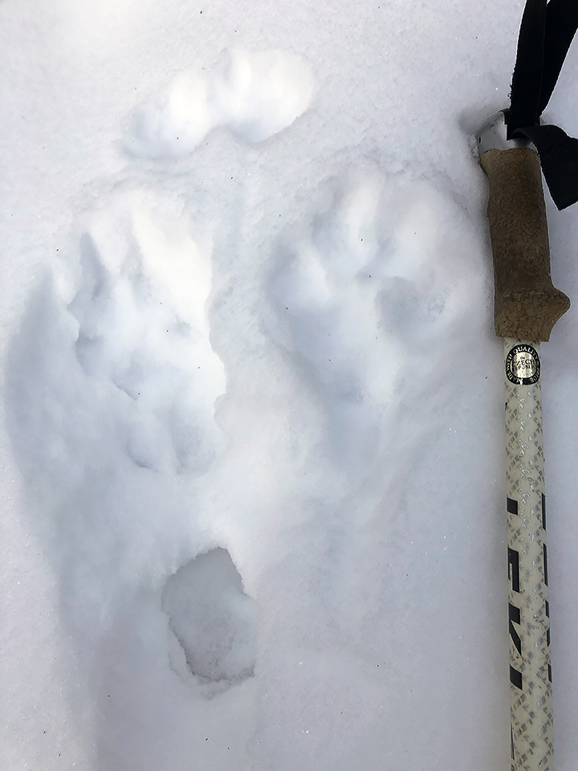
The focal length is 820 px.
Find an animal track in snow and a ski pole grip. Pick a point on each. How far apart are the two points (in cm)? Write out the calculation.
Animal track in snow: at (372, 301), depth ≈ 45.4 cm
Ski pole grip: at (518, 238), depth ≈ 42.5 cm
Offset across the image ≈ 7.8 cm
Depth offset = 45.4 - 42.5 = 2.9 cm
Distance = √(offset across the image² + depth offset²) = √(7.8² + 2.9²) = 8.3 cm
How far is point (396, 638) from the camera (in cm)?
42.3
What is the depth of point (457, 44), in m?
0.465
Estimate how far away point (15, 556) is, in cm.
42.9
